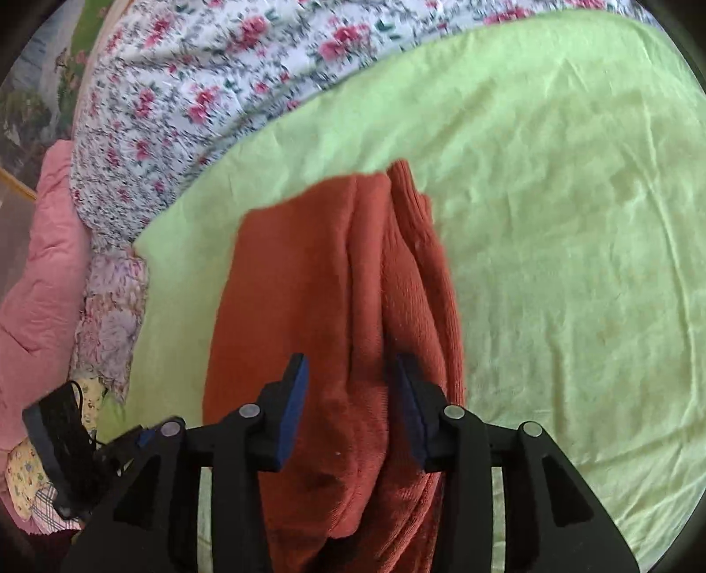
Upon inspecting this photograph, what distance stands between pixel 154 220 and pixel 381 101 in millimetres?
539

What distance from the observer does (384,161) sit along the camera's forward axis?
22.0 centimetres

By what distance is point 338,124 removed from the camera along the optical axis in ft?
0.76

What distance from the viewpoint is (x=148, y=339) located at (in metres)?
0.49

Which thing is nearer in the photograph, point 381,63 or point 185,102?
point 381,63

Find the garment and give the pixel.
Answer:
[353, 334]

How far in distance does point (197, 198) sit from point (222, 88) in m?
0.21

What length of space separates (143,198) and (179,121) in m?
0.27

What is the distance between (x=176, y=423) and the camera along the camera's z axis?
0.06 meters

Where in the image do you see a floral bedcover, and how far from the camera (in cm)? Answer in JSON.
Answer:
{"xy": [212, 88], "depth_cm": 22.1}

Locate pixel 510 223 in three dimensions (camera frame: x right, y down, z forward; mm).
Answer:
(95, -40, 139)

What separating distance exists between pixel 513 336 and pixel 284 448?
0.387ft

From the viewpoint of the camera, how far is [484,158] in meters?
0.16

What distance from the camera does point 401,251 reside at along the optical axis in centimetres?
13.8

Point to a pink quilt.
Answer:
(35, 273)

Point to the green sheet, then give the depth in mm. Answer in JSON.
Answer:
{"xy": [573, 220], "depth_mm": 113}

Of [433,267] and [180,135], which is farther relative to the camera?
[180,135]

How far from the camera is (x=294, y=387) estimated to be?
0.306ft

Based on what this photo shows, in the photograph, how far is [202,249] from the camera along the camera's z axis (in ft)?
1.32

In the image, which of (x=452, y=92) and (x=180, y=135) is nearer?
(x=452, y=92)

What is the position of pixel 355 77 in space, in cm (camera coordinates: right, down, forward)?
(0.5, -21.1, 20.9)
